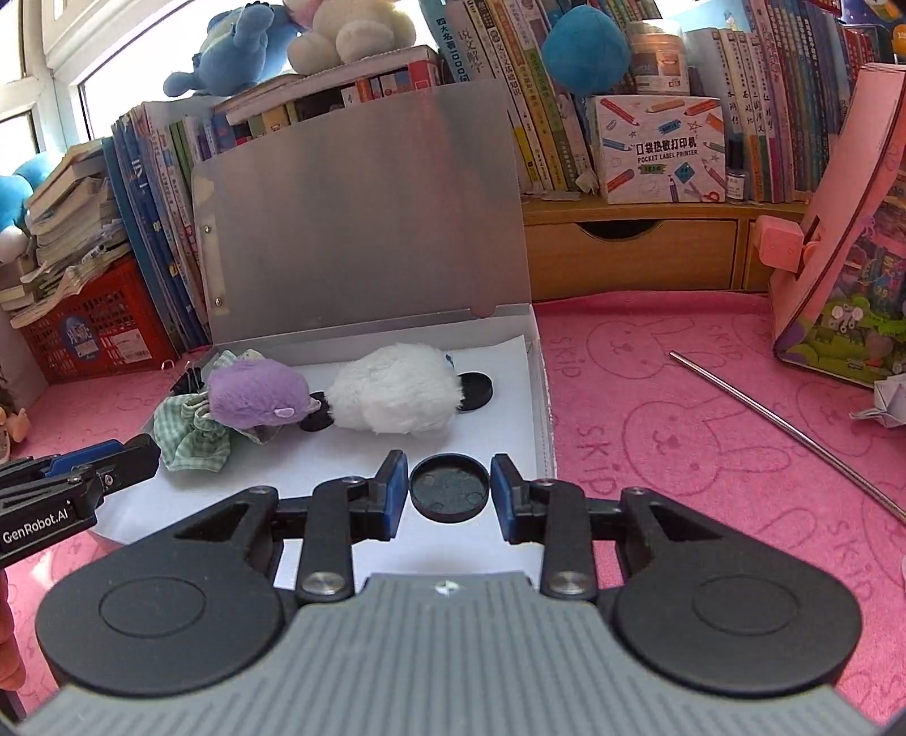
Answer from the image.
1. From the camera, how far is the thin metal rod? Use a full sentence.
The distance between the lens and the thin metal rod is 200 mm.
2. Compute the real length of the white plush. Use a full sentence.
The estimated length of the white plush is 86 mm.
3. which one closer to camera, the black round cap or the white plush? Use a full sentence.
Measured from the camera, the closer of the black round cap and the white plush is the black round cap.
